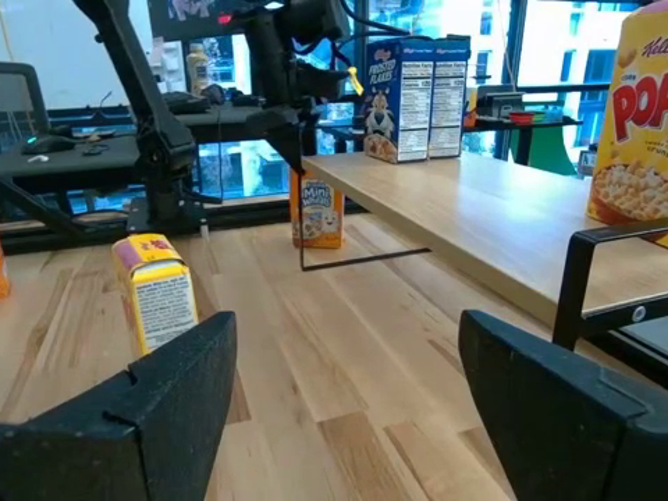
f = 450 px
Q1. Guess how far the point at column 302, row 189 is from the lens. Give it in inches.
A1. 24.3 inches

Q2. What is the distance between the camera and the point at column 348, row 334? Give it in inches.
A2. 17.6 inches

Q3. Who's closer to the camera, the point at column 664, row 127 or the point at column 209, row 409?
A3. the point at column 209, row 409

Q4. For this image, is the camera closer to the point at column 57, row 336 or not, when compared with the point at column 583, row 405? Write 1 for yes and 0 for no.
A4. 0

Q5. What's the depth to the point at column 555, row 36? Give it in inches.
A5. 134.5 inches

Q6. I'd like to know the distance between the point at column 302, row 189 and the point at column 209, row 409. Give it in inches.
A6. 21.4 inches

